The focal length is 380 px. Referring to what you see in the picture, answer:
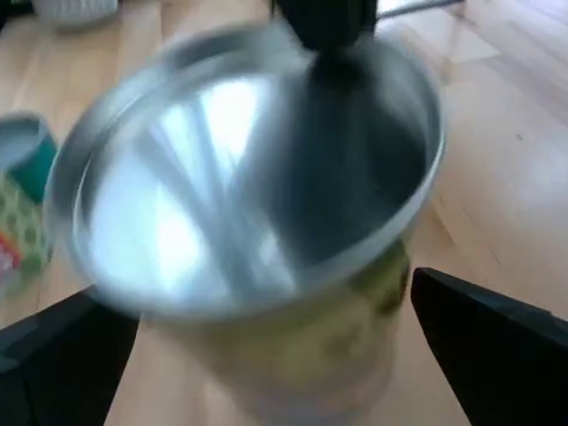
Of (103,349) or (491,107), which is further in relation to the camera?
(491,107)

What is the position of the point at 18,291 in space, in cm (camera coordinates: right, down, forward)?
(-14.1, 4.2, 19.0)

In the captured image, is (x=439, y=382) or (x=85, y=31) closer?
(x=439, y=382)

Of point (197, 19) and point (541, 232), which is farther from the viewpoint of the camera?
point (197, 19)

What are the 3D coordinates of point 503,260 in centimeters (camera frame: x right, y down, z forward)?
(10.4, 2.3, 19.4)

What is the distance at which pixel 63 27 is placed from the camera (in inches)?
16.12

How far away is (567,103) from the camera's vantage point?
0.275m

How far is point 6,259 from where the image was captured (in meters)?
0.177

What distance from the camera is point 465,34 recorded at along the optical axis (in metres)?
0.349

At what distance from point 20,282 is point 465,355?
204mm

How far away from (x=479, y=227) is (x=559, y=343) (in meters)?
0.150

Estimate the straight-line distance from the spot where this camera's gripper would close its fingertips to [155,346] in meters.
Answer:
0.092

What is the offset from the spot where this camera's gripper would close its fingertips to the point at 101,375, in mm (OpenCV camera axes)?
(-39, 15, -32)

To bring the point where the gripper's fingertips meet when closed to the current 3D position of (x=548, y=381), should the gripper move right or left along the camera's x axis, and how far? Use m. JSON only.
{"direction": "right", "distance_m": 0.046}

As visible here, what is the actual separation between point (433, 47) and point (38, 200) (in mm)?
328

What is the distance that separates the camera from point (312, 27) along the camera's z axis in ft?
0.260

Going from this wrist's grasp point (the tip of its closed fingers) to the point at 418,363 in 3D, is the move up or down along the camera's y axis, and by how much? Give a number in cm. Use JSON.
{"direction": "down", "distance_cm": 4.2}

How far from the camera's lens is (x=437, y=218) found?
8.37 inches

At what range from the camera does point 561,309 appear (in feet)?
0.577

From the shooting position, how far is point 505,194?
0.221 meters

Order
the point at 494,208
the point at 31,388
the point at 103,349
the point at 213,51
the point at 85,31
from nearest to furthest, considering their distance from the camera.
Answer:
1. the point at 31,388
2. the point at 103,349
3. the point at 213,51
4. the point at 494,208
5. the point at 85,31

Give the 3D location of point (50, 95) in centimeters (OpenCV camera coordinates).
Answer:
(-21.0, -10.6, 32.6)

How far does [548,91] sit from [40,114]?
0.388 metres

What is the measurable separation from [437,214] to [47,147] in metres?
0.234

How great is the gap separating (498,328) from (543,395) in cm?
1.3

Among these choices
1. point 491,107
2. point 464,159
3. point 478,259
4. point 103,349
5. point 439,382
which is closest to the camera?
point 103,349

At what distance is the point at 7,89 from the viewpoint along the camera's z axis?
339mm
